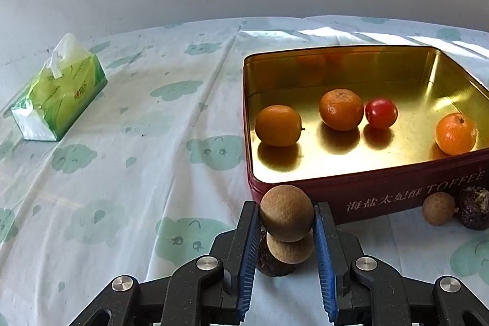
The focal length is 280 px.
(1) After swapping the positions of the red tomato seen at (381, 113) and the brown ball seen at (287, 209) in an editor, which side of the brown ball is the red tomato seen at (381, 113) on, right or left?
Solution: left
(2) Which sideways nudge to the smaller orange fruit seen at (454, 129) is the risky one with the green tissue pack nearby, right or left from the camera's view?
Solution: left
(3) If a gripper meant to grasp the rightmost of the brown ball or the green tissue pack in the image slipped onto the other one, which did it end up grasping?
Solution: the green tissue pack
(4) To centre the red tomato seen at (381, 113) in the photo, should the camera be panned left or right?
Solution: right
(5) If the two objects were slid sideways until they lined up along the camera's line of sight, which would block the other from view, the brown ball or the red tomato seen at (381, 113)?
Solution: the brown ball
(6) Would it be accurate to say the brown ball is farther from the camera than the red tomato seen at (381, 113)?
Solution: no
